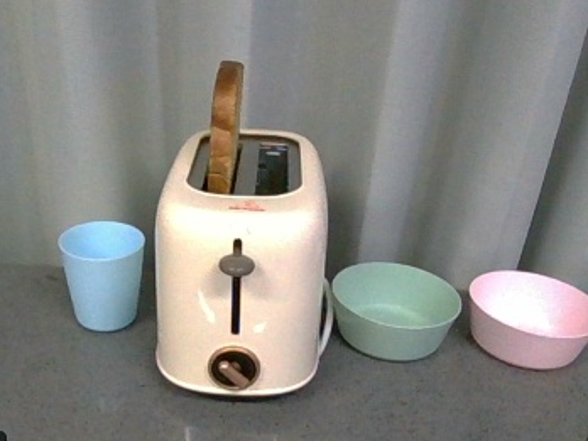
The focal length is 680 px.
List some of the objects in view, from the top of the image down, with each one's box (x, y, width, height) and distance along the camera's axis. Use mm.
bread slice: [206, 61, 37, 133], 493 mm
cream toaster: [155, 81, 178, 316], 486 mm
blue cup: [57, 221, 88, 110], 582 mm
green bowl: [333, 262, 128, 100], 677 mm

